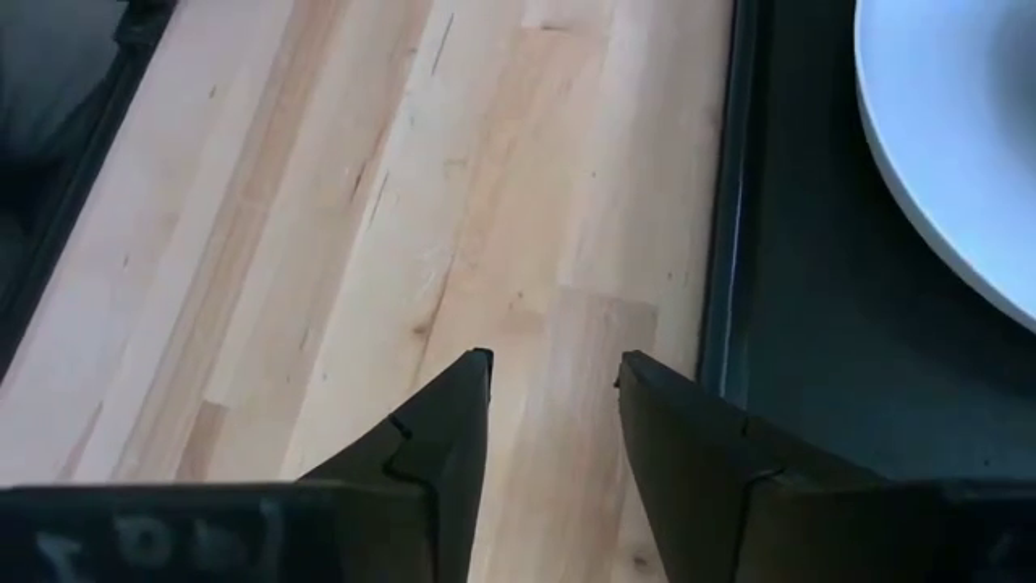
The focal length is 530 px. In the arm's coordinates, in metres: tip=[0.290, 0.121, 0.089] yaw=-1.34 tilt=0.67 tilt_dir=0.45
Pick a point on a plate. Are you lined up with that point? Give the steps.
Plate: at (944, 49)
Going straight down, the gripper lands at: (584, 413)
Offset right in the picture ~ 0.157 m
Offset up in the picture ~ 0.149 m
Picture right, in the arm's axes = (cos(yaw), sin(yaw)) = (cos(-1.34), sin(-1.34)) = (0.229, -0.973)
Picture up, in the arm's axes = (-sin(yaw), cos(yaw)) = (0.973, 0.229)
Move = offset right * picture right + offset up * picture up = 0.157 * (0.229, -0.973) + 0.149 * (0.973, 0.229) = (0.181, -0.119) m
Target = tip + move = (0.290, 0.121) + (0.181, -0.119) = (0.471, 0.002) m
Distance to move = sqrt(0.181**2 + (-0.119)**2) = 0.217 m
Lined up (within 0.02 m)? 0.217 >= 0.02, so no
